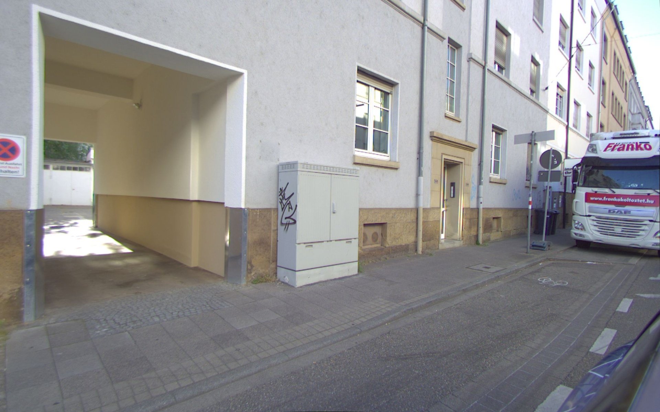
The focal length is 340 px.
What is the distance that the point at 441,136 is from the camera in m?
8.90

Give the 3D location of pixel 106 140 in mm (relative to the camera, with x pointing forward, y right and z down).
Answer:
(11288, -7250, -1975)

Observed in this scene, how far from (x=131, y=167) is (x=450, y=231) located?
30.0ft

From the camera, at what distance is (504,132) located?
12.4m

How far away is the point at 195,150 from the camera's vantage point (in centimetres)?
624

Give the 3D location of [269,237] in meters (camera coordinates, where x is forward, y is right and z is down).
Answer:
(5.40, -0.89, 0.55)

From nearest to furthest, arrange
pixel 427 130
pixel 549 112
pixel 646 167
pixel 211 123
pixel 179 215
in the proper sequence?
pixel 211 123 → pixel 179 215 → pixel 427 130 → pixel 646 167 → pixel 549 112

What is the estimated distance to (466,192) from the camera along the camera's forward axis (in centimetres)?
1014

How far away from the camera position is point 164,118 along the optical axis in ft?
23.7

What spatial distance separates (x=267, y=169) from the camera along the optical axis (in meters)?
5.40

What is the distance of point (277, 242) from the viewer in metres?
5.49

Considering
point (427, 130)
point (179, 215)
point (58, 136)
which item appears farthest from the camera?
point (58, 136)

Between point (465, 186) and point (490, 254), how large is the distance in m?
2.28

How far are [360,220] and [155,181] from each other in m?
4.64

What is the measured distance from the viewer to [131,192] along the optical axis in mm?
9089

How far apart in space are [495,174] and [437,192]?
4525mm

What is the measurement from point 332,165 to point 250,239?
1730 millimetres

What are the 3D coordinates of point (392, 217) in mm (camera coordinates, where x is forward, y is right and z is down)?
(7606, 1479, 336)

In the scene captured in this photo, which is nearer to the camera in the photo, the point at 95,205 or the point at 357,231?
the point at 357,231

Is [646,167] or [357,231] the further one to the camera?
[646,167]

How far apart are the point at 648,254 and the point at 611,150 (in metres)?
3.17

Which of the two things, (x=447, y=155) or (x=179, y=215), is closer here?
(x=179, y=215)

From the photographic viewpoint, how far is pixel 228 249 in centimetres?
526
